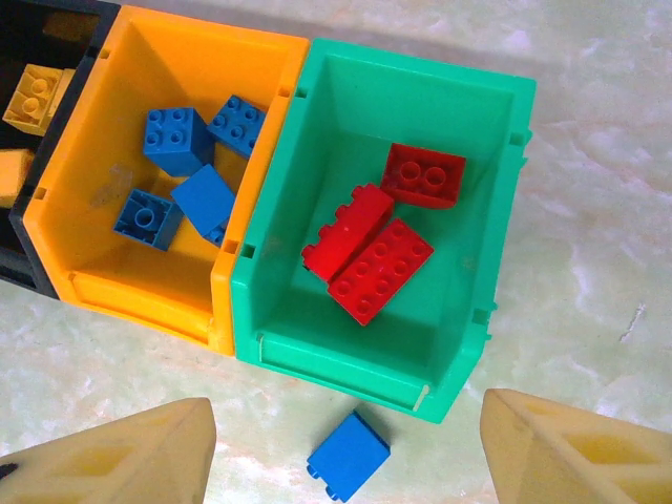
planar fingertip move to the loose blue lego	Right 0cm, down 13cm.
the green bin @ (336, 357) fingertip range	13cm.
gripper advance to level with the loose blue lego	9cm.
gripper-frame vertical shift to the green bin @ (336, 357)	Down 7cm.
